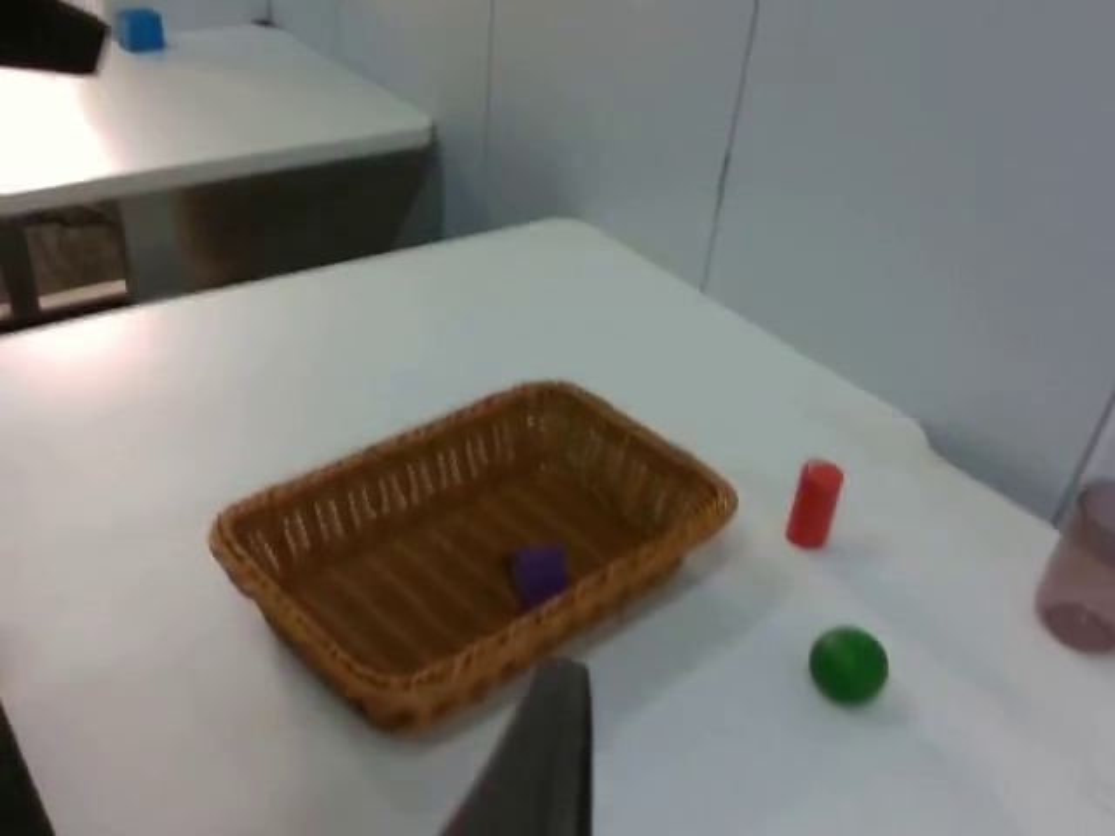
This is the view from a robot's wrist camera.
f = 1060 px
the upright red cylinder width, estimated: 2.9 cm
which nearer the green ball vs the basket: the green ball
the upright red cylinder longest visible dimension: 6.5 cm
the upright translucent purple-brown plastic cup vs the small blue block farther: the small blue block
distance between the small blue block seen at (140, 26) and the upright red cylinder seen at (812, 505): 134.8 cm
